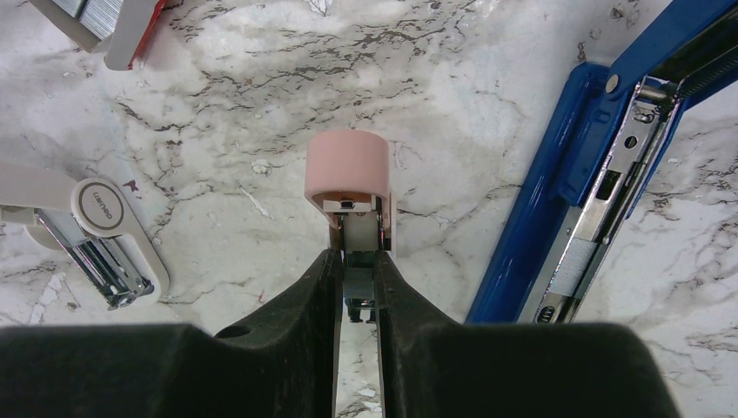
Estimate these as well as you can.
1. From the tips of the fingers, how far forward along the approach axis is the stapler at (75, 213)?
1.2 cm
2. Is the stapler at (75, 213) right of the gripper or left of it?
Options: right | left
left
